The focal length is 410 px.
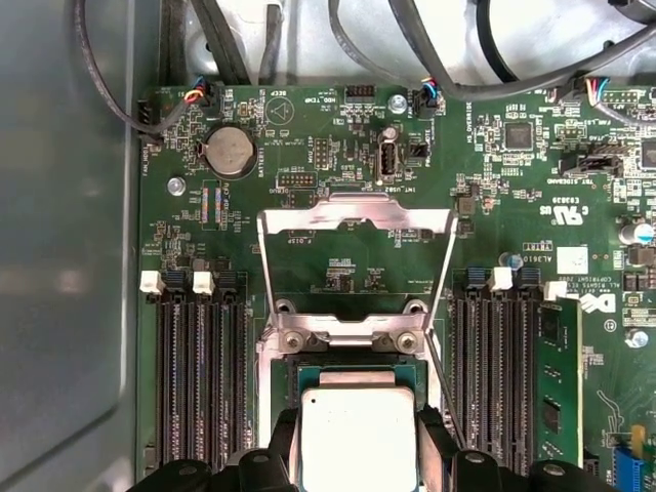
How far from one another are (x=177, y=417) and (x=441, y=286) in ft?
0.403

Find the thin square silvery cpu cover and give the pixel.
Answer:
[354,217]

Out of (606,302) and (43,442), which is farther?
(606,302)

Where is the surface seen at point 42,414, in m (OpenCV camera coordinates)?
(-0.085, 0.049, 0.120)

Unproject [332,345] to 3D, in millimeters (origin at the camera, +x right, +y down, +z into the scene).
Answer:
(3, 38, 165)

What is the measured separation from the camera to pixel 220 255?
0.172 m

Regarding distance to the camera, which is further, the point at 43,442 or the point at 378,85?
the point at 378,85

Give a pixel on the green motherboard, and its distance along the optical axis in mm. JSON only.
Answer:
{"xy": [337, 164], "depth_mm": 173}

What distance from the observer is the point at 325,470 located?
0.146 metres

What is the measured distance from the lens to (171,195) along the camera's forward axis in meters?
0.173

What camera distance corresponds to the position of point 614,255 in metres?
0.170

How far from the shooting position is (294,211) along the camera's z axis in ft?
0.401

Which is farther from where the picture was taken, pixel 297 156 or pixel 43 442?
pixel 297 156

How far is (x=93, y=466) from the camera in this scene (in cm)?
14.6

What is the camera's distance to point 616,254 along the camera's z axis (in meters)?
0.170

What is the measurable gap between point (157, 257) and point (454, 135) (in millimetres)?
137

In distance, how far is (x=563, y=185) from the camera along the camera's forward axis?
0.171 m

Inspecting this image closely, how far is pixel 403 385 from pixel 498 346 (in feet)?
0.149

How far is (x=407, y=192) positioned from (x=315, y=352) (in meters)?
0.077
